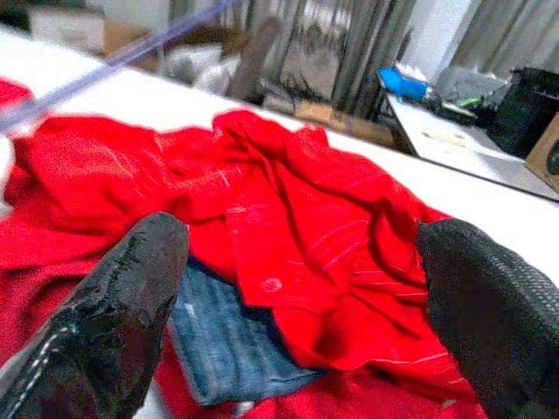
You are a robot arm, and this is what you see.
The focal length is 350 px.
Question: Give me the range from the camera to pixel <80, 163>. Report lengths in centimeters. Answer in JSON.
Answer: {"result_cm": 24.0}

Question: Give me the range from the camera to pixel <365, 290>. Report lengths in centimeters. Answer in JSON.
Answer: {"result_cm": 19.9}

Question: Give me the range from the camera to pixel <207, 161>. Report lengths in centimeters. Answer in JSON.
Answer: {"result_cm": 26.9}

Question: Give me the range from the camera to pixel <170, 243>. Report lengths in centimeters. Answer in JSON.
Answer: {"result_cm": 8.7}

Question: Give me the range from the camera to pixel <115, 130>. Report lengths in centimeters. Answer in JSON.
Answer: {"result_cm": 33.4}

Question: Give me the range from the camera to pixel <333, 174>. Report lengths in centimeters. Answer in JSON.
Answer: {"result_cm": 22.4}

